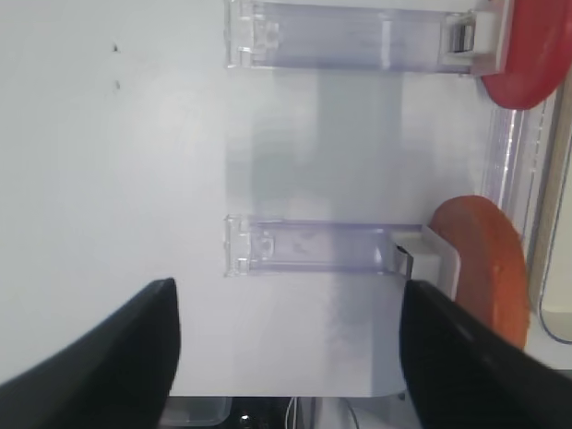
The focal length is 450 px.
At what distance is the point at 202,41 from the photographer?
9.98 inches

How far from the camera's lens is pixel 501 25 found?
214 mm

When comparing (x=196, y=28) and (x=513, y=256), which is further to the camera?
(x=196, y=28)

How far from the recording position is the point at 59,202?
275 millimetres

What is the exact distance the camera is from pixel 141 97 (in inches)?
10.24

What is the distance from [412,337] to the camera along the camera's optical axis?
11.2 centimetres

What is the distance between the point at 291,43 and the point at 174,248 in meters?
0.14

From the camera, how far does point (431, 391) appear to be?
0.10 m

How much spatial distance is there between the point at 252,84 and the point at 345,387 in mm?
214

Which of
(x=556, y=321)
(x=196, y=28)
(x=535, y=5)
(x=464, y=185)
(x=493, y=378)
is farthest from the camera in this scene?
(x=556, y=321)

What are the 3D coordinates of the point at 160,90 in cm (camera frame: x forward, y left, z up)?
(26.0, 7.3, 7.2)

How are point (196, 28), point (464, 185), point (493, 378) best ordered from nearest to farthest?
point (493, 378), point (196, 28), point (464, 185)

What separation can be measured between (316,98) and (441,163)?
0.09m

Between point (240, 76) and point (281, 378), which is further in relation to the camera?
point (281, 378)

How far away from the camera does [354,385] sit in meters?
0.32

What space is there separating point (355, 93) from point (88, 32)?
15.5cm

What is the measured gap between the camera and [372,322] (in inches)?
12.17

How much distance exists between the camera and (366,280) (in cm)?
30.0

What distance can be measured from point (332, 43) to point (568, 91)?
0.483ft

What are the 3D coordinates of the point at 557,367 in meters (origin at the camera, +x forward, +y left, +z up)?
(0.325, -0.191, -0.108)

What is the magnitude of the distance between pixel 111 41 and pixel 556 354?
354 millimetres

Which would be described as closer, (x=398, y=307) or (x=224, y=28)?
(x=224, y=28)

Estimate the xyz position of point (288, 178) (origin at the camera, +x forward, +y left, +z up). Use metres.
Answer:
(0.279, -0.001, 0.022)
